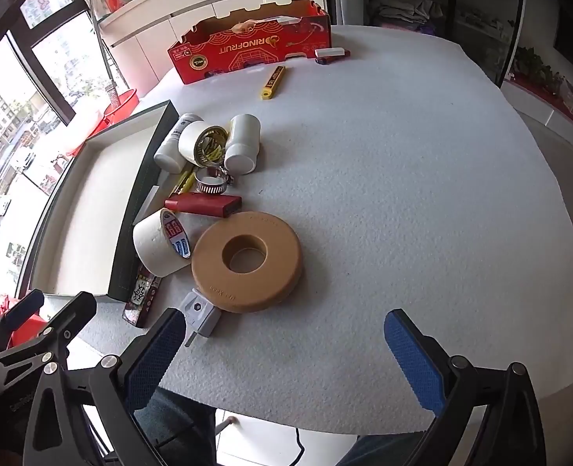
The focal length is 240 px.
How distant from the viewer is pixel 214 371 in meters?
0.158

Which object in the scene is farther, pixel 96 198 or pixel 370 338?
pixel 96 198

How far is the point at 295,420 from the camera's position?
133 millimetres

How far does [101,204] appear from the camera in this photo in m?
0.259

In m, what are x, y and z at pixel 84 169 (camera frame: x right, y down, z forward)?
(-0.367, -0.120, 0.314)

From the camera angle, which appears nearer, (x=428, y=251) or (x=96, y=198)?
(x=428, y=251)

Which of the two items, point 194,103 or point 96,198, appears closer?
point 96,198

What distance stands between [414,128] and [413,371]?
0.871 feet

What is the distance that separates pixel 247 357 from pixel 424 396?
13.1 cm

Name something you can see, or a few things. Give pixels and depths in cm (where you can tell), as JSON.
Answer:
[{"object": "plug", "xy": [199, 314], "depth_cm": 16.4}, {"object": "tan ring", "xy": [246, 262]}]

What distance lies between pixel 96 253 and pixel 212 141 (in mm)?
191

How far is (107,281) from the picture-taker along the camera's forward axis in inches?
8.13

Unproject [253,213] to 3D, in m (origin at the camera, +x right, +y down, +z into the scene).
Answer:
(-0.026, -0.016, 0.193)

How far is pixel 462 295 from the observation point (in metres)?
0.155

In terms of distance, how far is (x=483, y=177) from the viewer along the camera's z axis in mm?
199

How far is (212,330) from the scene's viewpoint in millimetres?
173

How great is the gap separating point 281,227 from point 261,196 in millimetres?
54

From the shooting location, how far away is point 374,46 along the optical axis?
0.365 meters
